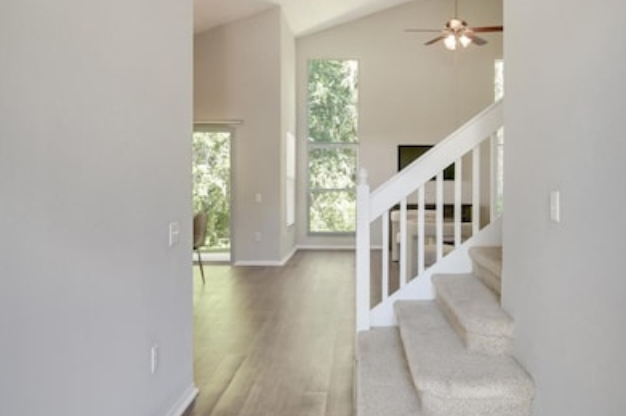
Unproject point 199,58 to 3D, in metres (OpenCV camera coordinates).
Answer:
(-1.66, -2.22, 7.38)

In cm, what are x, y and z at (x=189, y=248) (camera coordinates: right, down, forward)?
(-70, 23, 293)

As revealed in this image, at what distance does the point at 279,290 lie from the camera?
566 cm

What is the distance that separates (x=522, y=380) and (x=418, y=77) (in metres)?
7.17

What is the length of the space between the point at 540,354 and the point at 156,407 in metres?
1.78

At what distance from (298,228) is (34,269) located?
729cm

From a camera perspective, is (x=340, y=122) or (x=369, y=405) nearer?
(x=369, y=405)

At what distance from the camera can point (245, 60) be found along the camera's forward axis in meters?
7.34

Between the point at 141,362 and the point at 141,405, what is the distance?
19 centimetres

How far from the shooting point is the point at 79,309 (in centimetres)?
181

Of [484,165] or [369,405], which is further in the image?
[484,165]

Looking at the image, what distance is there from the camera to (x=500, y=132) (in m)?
3.50

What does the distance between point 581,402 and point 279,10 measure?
264 inches

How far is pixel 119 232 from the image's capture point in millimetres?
2095

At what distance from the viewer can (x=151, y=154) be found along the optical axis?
2.40m

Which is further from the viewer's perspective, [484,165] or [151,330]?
[484,165]

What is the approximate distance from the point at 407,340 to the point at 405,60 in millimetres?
6874

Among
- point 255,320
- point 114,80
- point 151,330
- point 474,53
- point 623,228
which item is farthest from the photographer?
point 474,53

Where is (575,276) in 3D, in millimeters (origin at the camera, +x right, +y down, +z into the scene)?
(938, 242, 1706)

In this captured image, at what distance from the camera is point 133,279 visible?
223 cm

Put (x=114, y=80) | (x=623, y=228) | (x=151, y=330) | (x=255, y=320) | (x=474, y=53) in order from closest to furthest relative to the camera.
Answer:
(x=623, y=228) < (x=114, y=80) < (x=151, y=330) < (x=255, y=320) < (x=474, y=53)

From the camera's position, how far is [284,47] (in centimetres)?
755

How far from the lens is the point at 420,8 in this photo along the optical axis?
8478 mm
